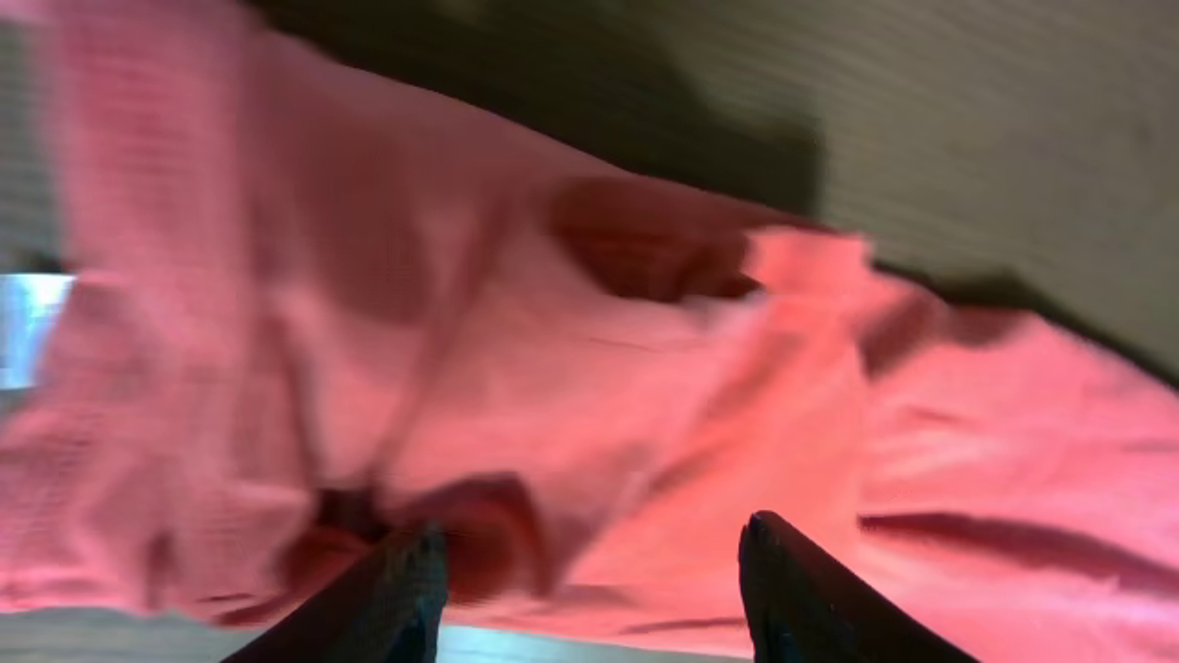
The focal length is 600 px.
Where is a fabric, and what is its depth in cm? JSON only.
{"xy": [408, 310], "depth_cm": 12.6}
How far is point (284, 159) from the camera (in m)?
0.113
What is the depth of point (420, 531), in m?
0.084
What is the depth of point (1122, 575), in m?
0.256
